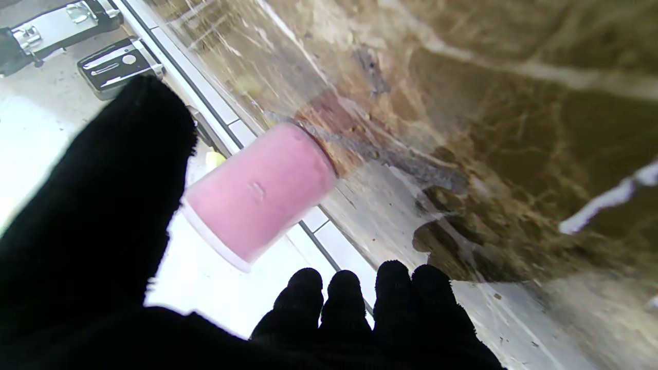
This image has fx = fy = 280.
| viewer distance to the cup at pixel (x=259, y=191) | 15.6 centimetres |
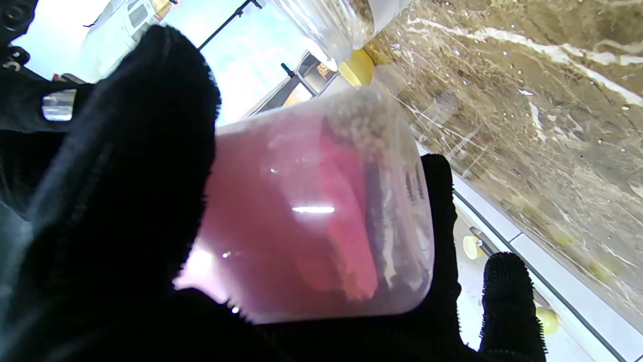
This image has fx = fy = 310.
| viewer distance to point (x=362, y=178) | 7.6 centimetres |
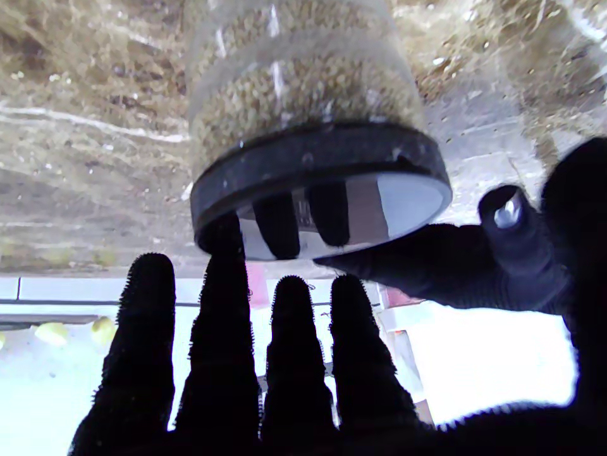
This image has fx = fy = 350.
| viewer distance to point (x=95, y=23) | 13.1 centimetres |
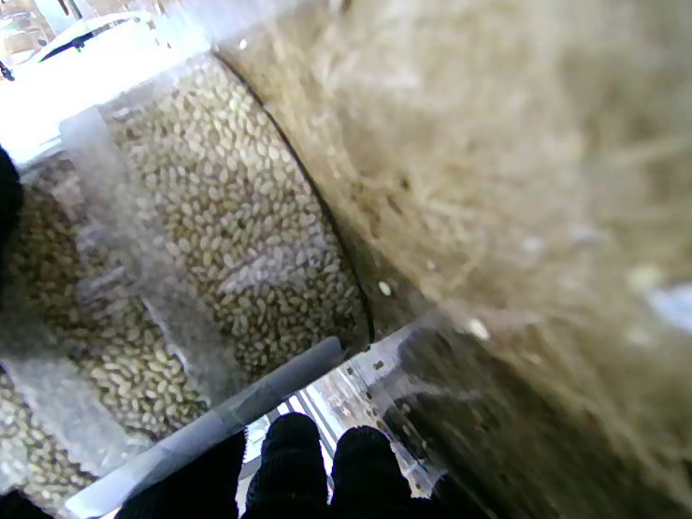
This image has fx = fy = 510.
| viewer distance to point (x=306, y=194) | 8.8 centimetres |
